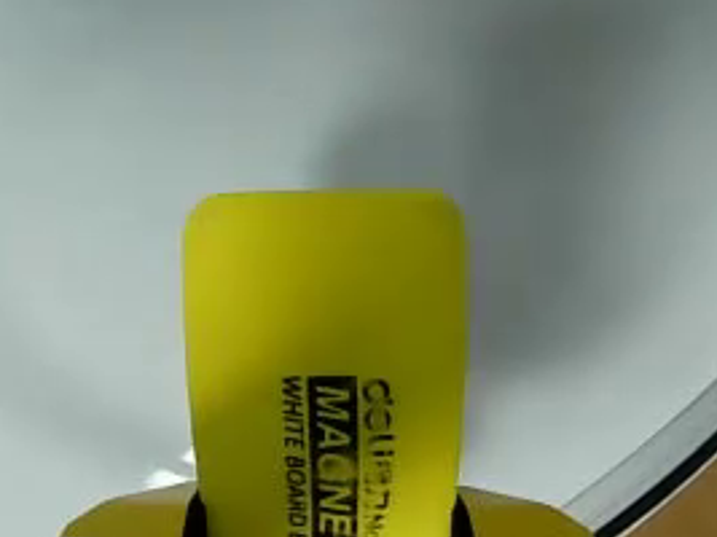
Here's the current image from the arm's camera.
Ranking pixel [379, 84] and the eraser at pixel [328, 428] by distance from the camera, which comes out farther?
Pixel [379, 84].

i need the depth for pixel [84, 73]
191 millimeters.

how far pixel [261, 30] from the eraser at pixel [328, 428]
149 millimeters.

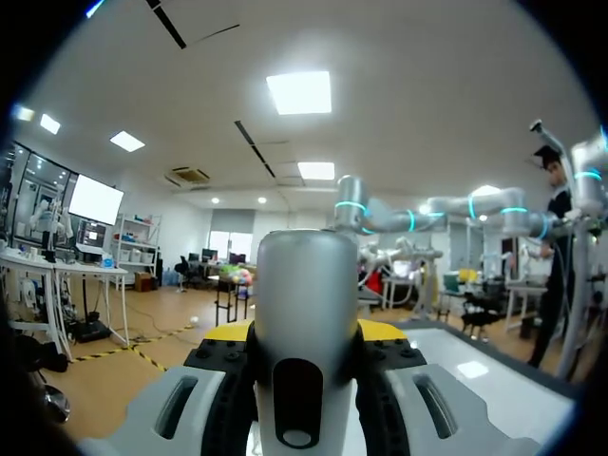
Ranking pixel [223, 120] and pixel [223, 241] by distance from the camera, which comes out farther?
Pixel [223, 241].

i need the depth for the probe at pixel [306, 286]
80 millimeters.

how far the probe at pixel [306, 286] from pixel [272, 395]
60 millimeters.

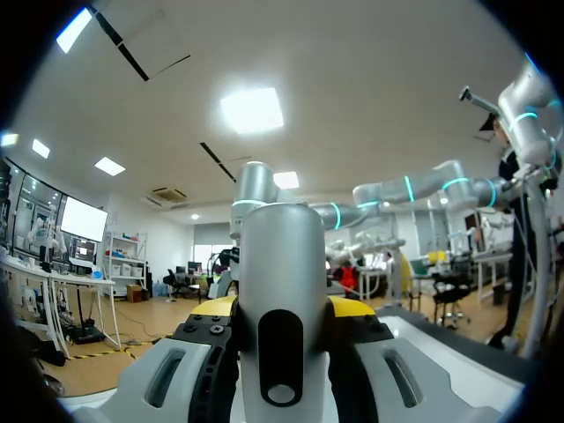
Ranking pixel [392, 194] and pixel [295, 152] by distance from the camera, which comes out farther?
Pixel [295, 152].

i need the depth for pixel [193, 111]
1710 millimeters.

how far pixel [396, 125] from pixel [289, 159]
1722 millimeters.

